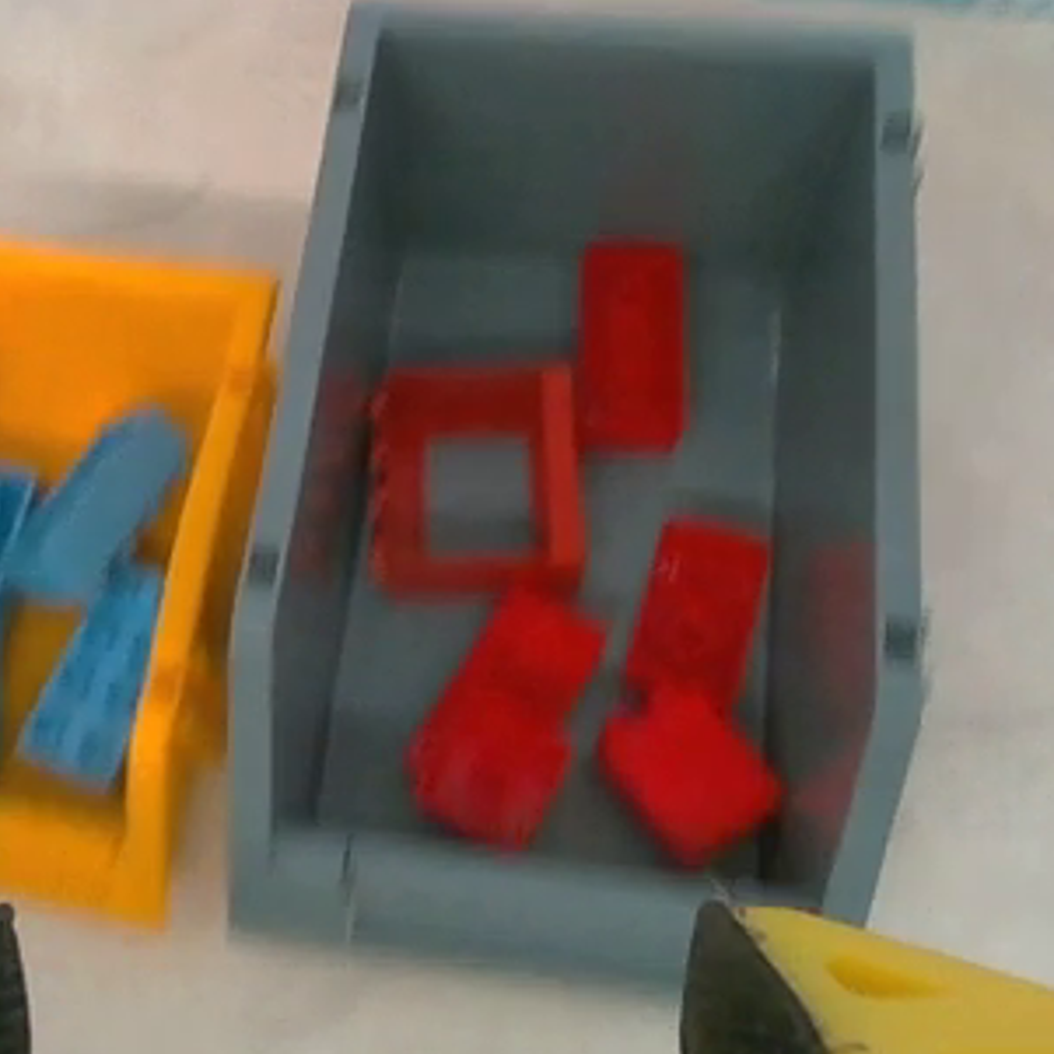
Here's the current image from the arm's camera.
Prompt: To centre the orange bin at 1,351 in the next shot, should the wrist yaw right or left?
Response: left

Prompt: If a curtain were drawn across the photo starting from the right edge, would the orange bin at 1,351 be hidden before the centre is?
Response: no

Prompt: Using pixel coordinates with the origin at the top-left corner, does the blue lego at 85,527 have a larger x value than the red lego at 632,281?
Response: no

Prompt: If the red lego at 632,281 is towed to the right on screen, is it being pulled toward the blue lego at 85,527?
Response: no

